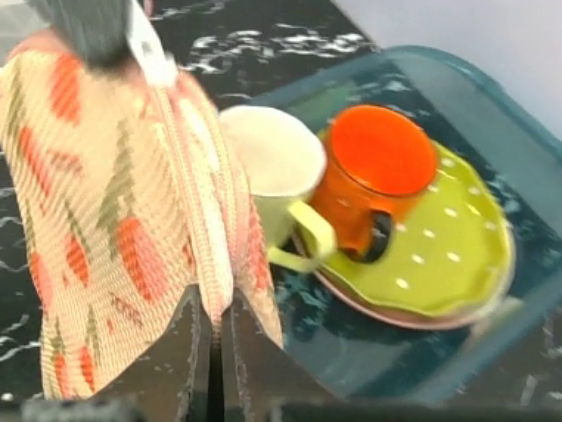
Who's closer to the camera, the surface at (x=73, y=227) or the surface at (x=326, y=28)?
The surface at (x=73, y=227)

Estimate the distance from the camera to the surface at (x=67, y=101). In cm, please.
Roughly 16.4 cm

Would you say the surface at (x=227, y=254) lies more than 10 cm from where the camera is? (yes/no)
Yes

What's the distance from my viewpoint to the surface at (x=151, y=291) in cm?
Roughly 16.2 cm

Along the viewing direction, how far away is the surface at (x=552, y=366) in cm?
Roughly 50.0 cm

Could you work out the distance between the surface at (x=73, y=227) and the surface at (x=552, y=366) in cm?
Roughly 44.8 cm

